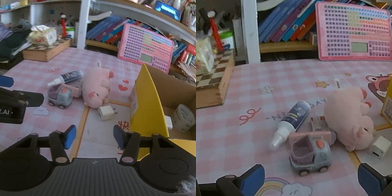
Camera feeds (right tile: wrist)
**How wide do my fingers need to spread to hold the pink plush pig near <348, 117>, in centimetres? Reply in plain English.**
For the pink plush pig near <348, 117>, the width is 6.7 centimetres.

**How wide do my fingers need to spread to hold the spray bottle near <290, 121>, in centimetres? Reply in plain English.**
For the spray bottle near <290, 121>, the width is 3.0 centimetres.

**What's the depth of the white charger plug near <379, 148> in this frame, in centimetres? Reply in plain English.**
From the viewpoint of this photo, the white charger plug near <379, 148> is 27.4 centimetres away.

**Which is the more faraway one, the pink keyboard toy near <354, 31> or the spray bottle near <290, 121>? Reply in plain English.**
Of the pair the pink keyboard toy near <354, 31> and the spray bottle near <290, 121>, the one farther out is the pink keyboard toy.

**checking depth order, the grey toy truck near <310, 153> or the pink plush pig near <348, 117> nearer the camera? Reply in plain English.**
Of the pink plush pig near <348, 117> and the grey toy truck near <310, 153>, the one nearer the lens is the grey toy truck.

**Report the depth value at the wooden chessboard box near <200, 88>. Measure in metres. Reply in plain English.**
The depth of the wooden chessboard box near <200, 88> is 0.347 metres.

